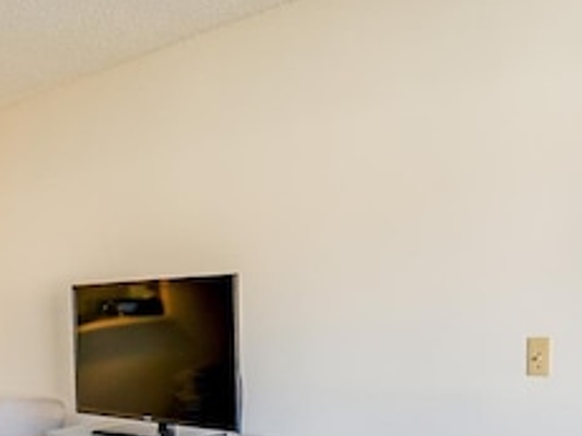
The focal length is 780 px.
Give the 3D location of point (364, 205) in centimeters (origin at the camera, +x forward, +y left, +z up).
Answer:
(283, -25, 3)

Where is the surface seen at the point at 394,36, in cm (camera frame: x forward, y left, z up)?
(283, -34, 61)

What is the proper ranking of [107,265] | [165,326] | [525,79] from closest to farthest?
[525,79], [165,326], [107,265]

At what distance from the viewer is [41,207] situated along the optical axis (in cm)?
404

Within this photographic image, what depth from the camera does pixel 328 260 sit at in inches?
114

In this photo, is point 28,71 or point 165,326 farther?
point 28,71

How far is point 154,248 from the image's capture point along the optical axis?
3.48 meters

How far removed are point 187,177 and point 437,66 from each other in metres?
1.19

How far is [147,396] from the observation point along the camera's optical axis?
3067 mm

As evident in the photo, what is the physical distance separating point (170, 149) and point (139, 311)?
0.76 metres

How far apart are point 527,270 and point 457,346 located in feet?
1.08

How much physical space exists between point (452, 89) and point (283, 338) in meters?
1.09

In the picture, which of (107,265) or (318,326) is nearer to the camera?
(318,326)

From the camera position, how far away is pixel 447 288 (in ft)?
8.58

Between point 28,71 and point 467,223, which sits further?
point 28,71

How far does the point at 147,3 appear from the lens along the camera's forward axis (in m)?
3.05

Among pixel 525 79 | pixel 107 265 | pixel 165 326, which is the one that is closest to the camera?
pixel 525 79

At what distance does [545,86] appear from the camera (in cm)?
251

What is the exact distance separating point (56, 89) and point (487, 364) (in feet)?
8.65

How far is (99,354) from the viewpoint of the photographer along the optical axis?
3.30 m

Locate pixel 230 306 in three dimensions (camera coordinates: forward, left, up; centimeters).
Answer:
(280, 23, -33)

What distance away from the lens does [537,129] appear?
8.22 feet

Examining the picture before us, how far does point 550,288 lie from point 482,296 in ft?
0.69
